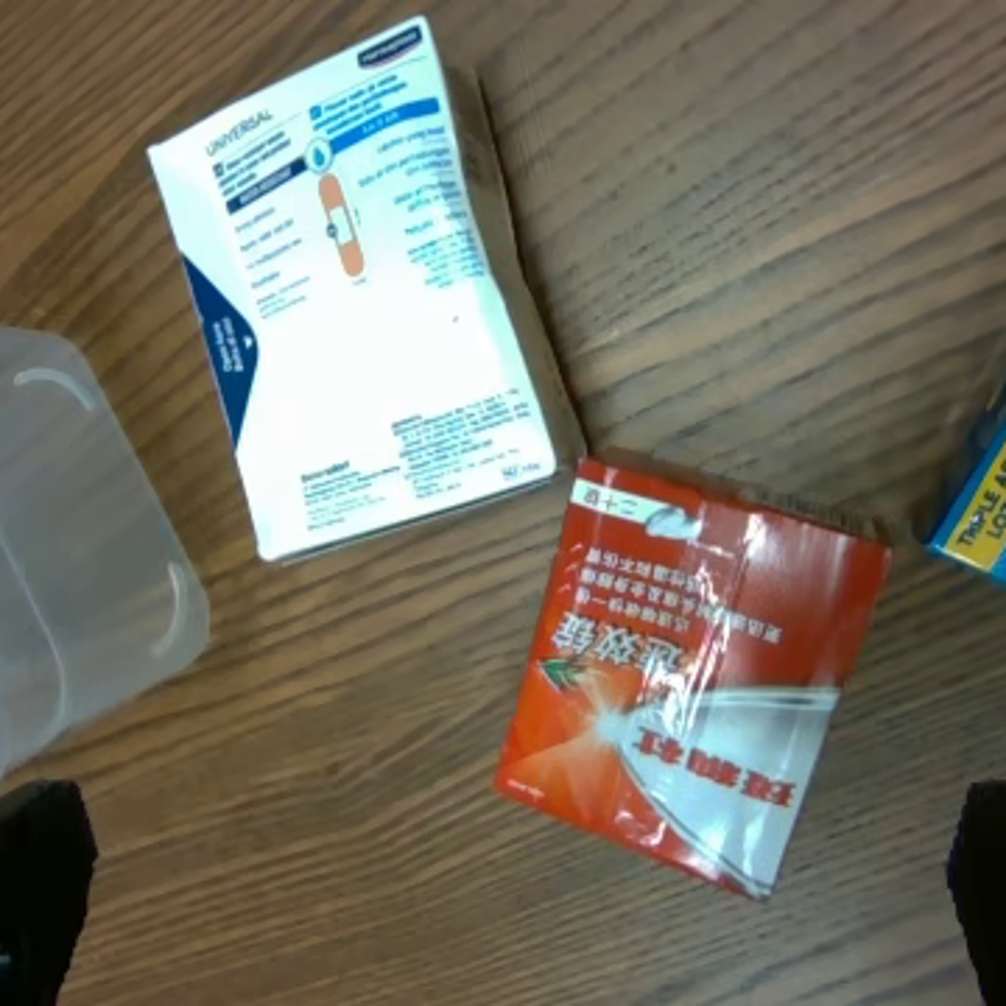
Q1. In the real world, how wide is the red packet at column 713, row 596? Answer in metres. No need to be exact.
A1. I'd say 0.07 metres.

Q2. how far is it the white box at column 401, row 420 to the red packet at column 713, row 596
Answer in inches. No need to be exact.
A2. The distance is about 3 inches.

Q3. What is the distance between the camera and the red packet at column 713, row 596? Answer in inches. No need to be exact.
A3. 8 inches, roughly.

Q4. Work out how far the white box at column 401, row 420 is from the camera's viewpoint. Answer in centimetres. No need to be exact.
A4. The depth is 21 centimetres.

